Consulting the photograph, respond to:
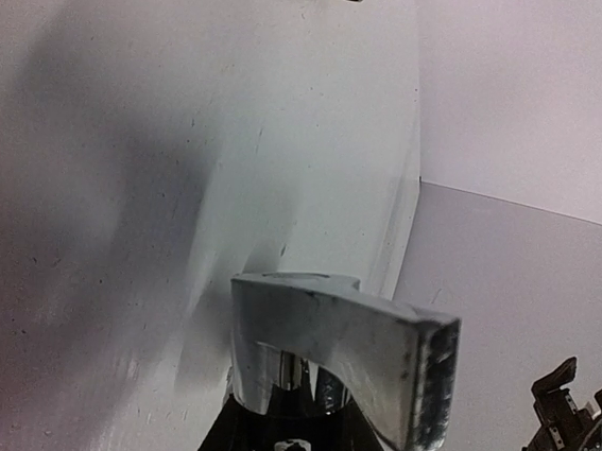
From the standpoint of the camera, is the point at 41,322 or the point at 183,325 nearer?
the point at 41,322

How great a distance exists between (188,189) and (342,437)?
0.078 m

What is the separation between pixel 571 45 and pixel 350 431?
0.582m

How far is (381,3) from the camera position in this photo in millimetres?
251

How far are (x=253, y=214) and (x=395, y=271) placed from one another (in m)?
0.652

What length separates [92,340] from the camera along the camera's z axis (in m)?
0.077

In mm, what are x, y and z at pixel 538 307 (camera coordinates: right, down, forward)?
(621, 214, 789)

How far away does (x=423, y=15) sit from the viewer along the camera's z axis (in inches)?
17.85

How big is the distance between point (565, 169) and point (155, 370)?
87.0 centimetres

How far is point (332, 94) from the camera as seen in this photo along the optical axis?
193 mm

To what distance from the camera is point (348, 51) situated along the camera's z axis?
0.205m

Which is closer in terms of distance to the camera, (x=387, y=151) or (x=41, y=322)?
(x=41, y=322)

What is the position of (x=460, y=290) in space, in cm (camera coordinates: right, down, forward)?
(41.4, 16.9, 87.0)

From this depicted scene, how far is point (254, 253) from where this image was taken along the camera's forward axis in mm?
148

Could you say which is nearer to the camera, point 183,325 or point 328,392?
point 328,392

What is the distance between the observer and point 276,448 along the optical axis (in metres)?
0.072

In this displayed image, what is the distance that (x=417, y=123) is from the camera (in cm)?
61.5

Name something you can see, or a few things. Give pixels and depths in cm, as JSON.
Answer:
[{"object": "shiny silver metal tap", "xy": [345, 339], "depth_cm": 6.3}]
